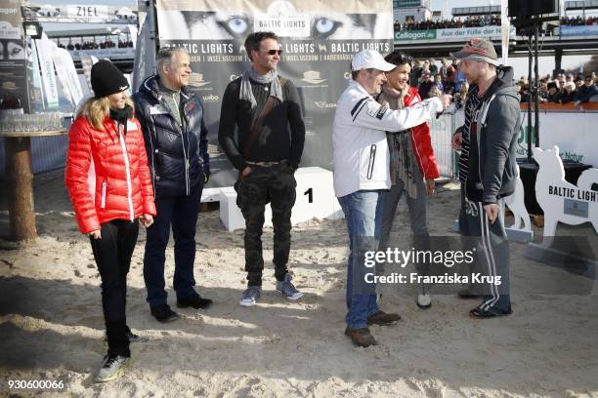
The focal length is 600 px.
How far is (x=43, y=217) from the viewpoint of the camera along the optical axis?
27.7 ft

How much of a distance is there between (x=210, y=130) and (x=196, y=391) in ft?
16.6

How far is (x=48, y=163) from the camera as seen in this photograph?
44.1 ft

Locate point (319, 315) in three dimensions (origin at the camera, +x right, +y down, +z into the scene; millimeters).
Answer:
(151, 882, 4566)

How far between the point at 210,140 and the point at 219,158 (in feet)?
0.99

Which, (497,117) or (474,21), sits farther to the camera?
(474,21)

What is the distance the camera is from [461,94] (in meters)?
13.0

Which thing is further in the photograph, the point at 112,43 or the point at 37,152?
the point at 112,43

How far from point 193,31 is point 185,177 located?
3.95 meters

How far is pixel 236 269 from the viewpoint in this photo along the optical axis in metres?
5.86

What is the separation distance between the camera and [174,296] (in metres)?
5.09

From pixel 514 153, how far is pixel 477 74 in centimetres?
60

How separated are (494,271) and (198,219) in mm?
4555

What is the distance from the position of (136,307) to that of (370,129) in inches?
95.6

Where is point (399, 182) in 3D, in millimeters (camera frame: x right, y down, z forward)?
(719, -116, 4340)

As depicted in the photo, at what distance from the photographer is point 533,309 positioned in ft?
14.9

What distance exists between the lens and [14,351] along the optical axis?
3.97 meters

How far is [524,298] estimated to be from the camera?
480 centimetres

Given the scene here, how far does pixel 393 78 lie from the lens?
166 inches

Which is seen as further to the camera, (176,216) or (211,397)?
(176,216)

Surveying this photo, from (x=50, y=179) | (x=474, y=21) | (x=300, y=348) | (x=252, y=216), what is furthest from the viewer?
(x=474, y=21)

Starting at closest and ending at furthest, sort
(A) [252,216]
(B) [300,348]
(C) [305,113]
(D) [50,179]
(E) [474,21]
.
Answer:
(B) [300,348] < (A) [252,216] < (C) [305,113] < (D) [50,179] < (E) [474,21]

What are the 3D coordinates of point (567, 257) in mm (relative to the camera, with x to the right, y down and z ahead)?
(2441, 529, 5504)
